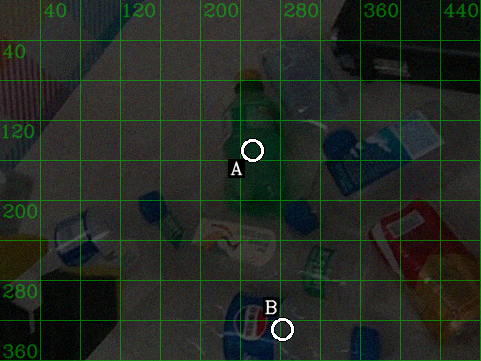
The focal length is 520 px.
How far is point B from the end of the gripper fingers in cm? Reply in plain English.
Measured at the fingertips, my distance to point B is 31.3cm.
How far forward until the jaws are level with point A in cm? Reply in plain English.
Point A lies ahead of the gripper tips, along the gripper axis, by 35.0cm.
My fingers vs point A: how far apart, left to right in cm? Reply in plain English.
To be in line with point A, the fingertips should slide 0.5cm to the right.
